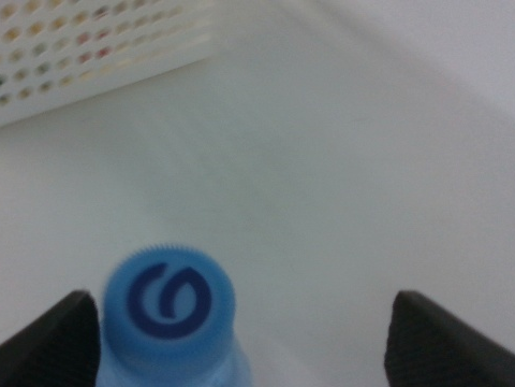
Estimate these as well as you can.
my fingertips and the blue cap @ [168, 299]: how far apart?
That's about 2.0 centimetres.
